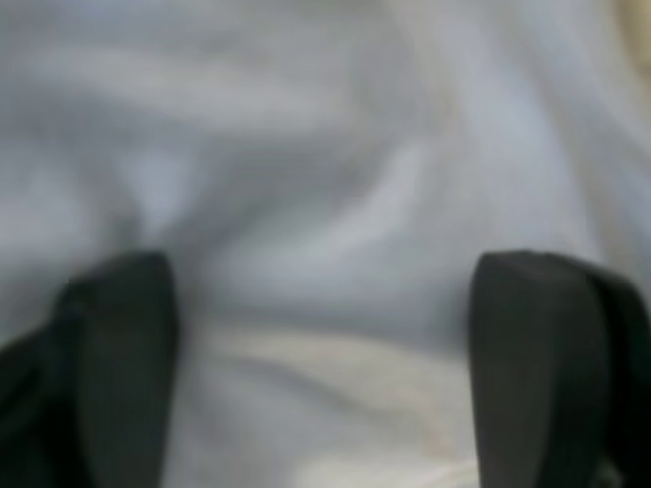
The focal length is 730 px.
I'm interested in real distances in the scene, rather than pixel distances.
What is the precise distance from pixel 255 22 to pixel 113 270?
4.4 cm

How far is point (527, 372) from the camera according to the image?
0.089 meters

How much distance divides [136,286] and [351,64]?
0.158 feet

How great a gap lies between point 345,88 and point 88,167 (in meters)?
0.041

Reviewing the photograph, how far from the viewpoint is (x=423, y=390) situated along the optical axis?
117 mm

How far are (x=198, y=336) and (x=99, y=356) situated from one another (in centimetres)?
2.7

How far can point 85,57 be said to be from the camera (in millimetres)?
108

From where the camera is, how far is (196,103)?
4.40 inches

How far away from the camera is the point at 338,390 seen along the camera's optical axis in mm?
115

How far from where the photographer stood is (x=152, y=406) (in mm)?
103

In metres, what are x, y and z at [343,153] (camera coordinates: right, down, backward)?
(0.003, -0.014, -0.117)

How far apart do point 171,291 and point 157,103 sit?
1.08 inches

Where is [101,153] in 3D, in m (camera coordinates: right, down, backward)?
(-0.032, -0.013, -0.109)

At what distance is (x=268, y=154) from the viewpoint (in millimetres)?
114

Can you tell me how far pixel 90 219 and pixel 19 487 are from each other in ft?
0.139

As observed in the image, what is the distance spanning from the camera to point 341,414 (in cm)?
11.5

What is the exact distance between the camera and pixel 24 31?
0.106m

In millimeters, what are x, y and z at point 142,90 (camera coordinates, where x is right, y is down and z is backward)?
(-26, -22, -110)
